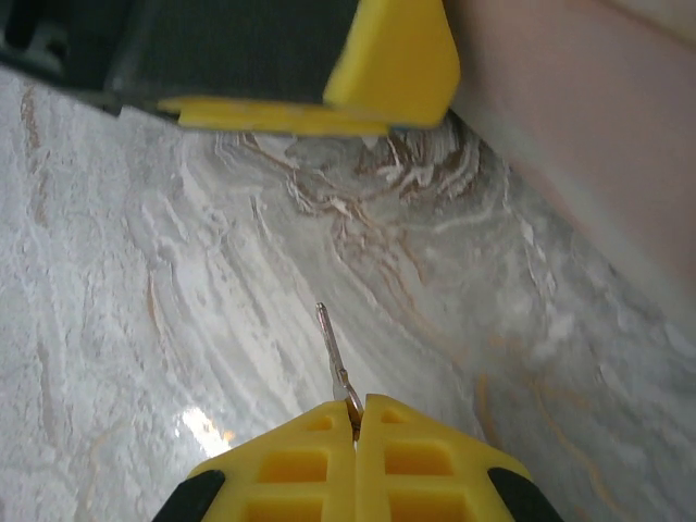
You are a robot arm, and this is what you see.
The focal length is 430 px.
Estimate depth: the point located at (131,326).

171 millimeters from the camera.

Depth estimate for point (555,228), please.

Roughly 134 millimeters from the viewpoint.

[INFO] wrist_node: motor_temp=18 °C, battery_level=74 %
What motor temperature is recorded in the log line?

18 °C

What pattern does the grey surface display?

Swirling, marble-like veins

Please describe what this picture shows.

A yellow gripper holds a thin metallic object above a grey marbled surface, with a black and yellow object near the top and a pale pinkish surface on the right.

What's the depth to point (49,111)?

I'd estimate 237 millimeters.

